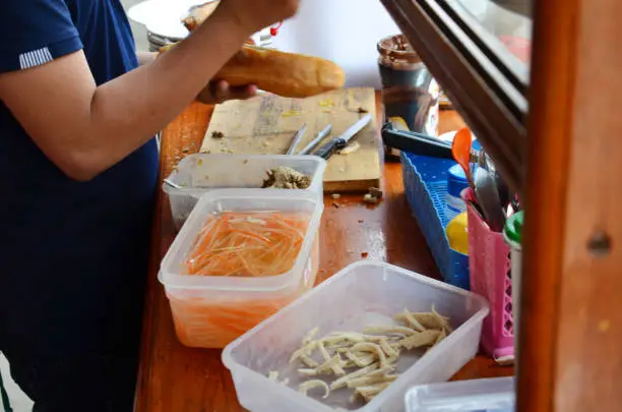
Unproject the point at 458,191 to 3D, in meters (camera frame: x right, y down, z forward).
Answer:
(0.23, -0.02, 1.08)

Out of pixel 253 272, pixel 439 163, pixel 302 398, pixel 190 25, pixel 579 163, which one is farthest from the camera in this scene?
pixel 190 25

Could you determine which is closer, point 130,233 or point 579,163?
point 579,163

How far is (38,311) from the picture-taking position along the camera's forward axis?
126cm

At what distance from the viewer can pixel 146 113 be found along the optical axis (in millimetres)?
982

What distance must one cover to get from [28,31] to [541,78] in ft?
2.58

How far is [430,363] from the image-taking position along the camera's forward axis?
80cm

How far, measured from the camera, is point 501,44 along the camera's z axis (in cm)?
58

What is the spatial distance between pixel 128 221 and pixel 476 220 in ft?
2.32

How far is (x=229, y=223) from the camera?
1096mm

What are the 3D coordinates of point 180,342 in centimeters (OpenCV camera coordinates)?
(-18, 19, 96)

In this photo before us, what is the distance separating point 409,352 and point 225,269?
0.95ft

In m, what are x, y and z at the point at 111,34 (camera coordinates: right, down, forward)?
(-0.36, -0.31, 1.24)

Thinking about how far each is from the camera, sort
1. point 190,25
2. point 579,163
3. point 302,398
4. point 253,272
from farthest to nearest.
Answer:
point 190,25 > point 253,272 > point 302,398 > point 579,163

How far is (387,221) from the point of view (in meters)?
1.22

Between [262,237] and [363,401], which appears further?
[262,237]

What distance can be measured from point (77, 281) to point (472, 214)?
0.76m

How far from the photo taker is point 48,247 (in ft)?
3.96

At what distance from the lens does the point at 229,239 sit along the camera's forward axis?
1.05 m

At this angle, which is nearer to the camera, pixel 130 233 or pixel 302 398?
pixel 302 398

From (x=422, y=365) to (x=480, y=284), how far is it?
0.48ft

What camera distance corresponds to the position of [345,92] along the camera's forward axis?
1704mm

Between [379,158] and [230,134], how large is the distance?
13.5 inches
